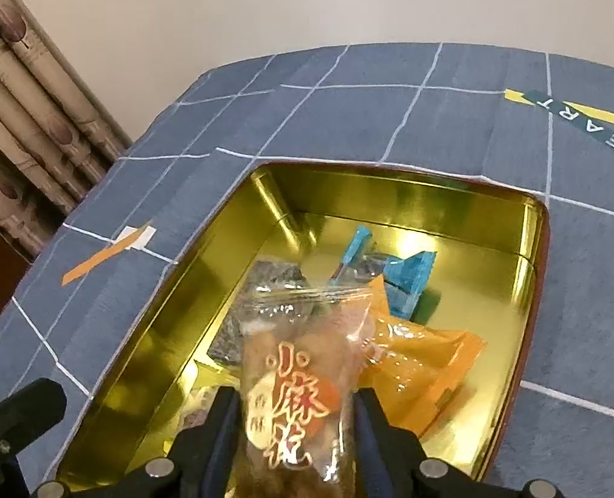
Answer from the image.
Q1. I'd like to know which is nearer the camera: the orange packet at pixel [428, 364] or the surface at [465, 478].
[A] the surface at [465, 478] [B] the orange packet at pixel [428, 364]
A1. [A] the surface at [465, 478]

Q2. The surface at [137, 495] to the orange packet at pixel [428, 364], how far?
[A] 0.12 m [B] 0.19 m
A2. [A] 0.12 m

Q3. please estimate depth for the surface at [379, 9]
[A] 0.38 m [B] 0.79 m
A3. [A] 0.38 m

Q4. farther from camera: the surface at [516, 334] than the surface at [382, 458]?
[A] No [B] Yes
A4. [B] Yes

